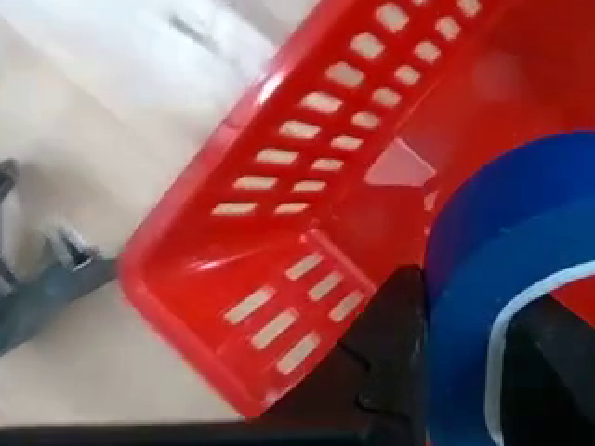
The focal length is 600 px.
[request] From where this photo was taken, how far away is the surface at 108,147?
1: 0.336 m
2: 0.178 m
[reply] 2
[request] is the surface at 75,108 more distant from the lens than the surface at 272,73
1: No
2: Yes
[reply] 2
[request] Find the distance between the surface at 166,77 and the camera.
1: 0.080 m
2: 0.169 m
[reply] 2
[request] Estimate the true distance between the surface at 75,108 and the surface at 49,151.
[reply] 0.015 m
[request] how far away is the surface at 108,147 from the surface at 530,162
1: 0.127 m
2: 0.275 m
[reply] 1
[request] Between the surface at 248,227 and the surface at 272,73, how far is it?
1: 0.027 m
2: 0.017 m
3: 0.066 m
4: 0.042 m
[reply] 4
